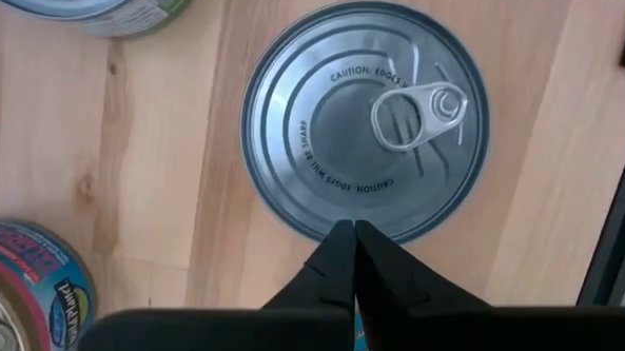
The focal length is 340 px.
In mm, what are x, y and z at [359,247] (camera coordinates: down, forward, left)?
(18, 84, -12)

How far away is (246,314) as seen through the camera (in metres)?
0.04

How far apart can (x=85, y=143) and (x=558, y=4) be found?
226mm

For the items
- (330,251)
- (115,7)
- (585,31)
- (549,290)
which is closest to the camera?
(330,251)

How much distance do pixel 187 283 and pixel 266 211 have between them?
5.6 cm

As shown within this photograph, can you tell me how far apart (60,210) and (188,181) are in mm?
67

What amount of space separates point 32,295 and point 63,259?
2.4 cm

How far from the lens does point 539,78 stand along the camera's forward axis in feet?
0.51

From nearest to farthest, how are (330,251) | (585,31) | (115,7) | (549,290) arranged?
(330,251) < (115,7) < (585,31) < (549,290)

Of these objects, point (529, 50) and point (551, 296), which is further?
point (551, 296)

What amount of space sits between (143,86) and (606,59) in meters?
0.21

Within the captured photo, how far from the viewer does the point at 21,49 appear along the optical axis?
0.16 m

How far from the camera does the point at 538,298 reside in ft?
0.57

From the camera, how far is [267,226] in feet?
0.55

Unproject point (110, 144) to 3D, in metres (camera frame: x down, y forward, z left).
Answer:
(-0.015, 0.163, 0.097)

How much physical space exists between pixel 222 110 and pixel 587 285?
0.20 metres

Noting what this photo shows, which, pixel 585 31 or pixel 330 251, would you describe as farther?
pixel 585 31

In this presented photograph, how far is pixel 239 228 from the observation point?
16.9 cm

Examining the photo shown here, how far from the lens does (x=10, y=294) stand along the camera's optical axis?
135mm

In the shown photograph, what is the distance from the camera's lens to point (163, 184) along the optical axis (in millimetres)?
166

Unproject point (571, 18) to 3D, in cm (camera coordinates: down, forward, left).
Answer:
(-7.0, 14.9, -11.6)

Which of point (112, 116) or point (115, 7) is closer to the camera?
point (115, 7)

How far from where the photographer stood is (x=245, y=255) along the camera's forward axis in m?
0.17
